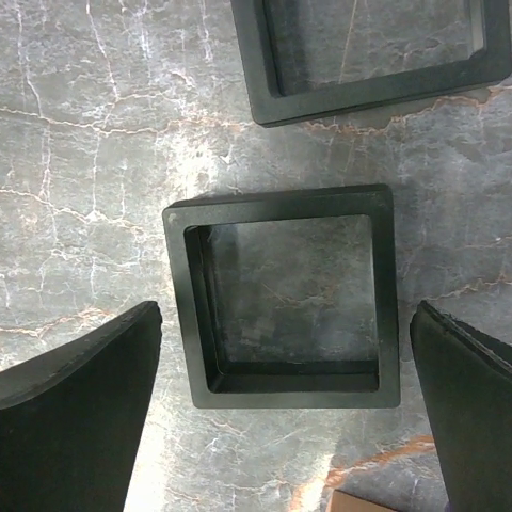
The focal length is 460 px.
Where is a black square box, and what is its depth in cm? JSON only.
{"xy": [337, 383], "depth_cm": 15.6}
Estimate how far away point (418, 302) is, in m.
0.155
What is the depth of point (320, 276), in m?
0.158
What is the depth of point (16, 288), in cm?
18.2
